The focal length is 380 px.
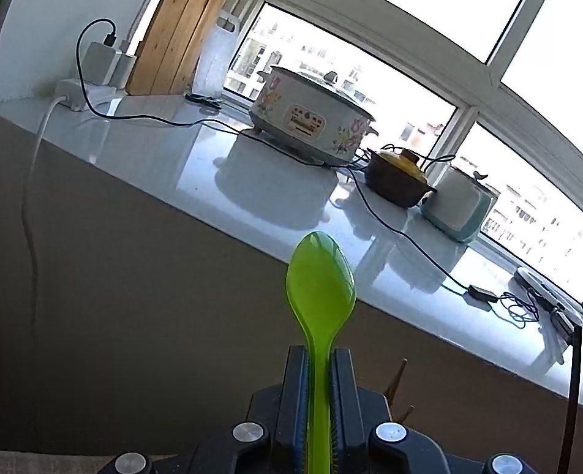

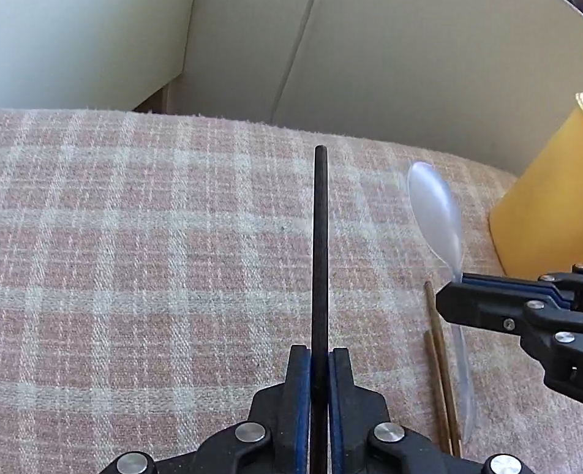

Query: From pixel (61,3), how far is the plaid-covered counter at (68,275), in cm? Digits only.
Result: 22.3
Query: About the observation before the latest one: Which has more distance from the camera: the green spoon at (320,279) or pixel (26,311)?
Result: pixel (26,311)
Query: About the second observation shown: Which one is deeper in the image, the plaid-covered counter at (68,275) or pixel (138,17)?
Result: pixel (138,17)
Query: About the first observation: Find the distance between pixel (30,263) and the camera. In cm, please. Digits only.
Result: 33.4
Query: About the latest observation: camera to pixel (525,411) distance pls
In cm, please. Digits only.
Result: 20.5
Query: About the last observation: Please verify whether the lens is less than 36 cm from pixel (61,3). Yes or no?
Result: yes
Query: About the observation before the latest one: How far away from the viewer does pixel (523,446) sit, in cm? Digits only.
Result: 37.6
